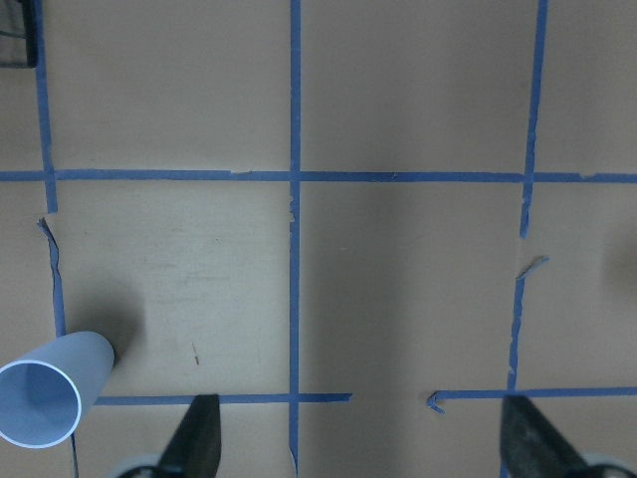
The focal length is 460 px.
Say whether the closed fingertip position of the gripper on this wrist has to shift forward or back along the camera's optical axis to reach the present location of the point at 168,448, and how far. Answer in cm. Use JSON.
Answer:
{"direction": "back", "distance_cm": 4.6}

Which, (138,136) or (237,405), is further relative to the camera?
(237,405)

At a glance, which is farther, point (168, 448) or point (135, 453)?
point (135, 453)

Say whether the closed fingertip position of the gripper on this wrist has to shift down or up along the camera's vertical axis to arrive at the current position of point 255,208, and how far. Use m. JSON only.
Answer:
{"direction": "up", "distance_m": 0.090}

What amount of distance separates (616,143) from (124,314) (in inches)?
21.20

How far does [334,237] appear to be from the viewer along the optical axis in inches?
18.78

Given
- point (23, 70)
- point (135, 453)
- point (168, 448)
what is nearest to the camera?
point (168, 448)

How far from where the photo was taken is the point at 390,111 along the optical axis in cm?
46.0

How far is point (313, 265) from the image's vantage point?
0.481 metres

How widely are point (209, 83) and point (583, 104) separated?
1.231ft

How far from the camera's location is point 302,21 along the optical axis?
17.42 inches

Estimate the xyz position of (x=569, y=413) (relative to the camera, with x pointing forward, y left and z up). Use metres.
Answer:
(0.521, -0.281, -0.196)

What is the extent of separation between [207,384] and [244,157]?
0.244m

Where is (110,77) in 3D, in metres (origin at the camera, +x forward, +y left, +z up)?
(0.442, 0.202, 0.157)

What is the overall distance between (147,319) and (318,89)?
0.292m

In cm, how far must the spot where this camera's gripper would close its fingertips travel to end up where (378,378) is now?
35.9

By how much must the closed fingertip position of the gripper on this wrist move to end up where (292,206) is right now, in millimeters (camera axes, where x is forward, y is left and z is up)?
(310, 42, 92)

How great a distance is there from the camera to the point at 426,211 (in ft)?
1.566

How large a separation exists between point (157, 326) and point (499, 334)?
1.198ft

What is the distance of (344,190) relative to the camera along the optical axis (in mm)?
470

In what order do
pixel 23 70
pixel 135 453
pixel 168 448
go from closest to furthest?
pixel 168 448 → pixel 23 70 → pixel 135 453

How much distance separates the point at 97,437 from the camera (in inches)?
19.64

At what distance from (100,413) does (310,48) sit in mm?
438

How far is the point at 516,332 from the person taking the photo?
1.647ft

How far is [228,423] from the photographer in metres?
0.504

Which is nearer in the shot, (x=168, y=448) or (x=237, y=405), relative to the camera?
(x=168, y=448)

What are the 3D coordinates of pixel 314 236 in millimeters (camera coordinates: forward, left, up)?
(476, 7, 5)
